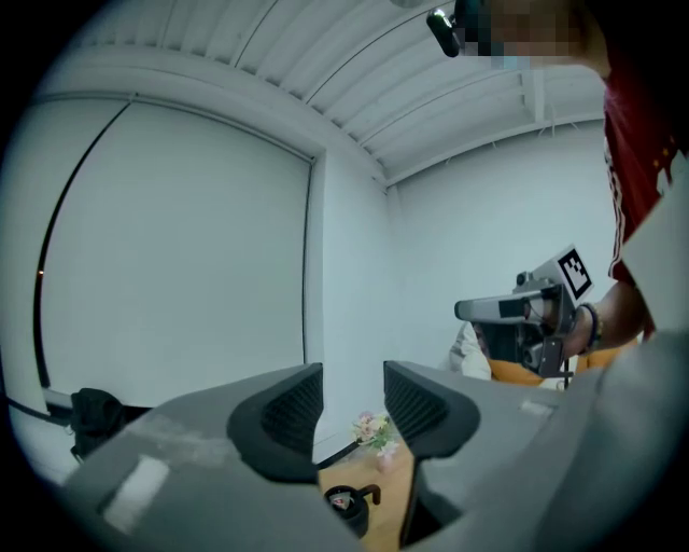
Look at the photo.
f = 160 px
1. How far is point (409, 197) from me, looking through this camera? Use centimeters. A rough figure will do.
178 centimeters
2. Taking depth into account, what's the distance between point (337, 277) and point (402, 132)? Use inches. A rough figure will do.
64 inches
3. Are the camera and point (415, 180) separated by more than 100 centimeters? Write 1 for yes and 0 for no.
1
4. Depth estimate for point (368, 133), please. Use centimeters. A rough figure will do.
135 centimeters
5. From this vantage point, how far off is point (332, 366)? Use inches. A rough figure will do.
38 inches
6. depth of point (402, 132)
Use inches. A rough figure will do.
51 inches
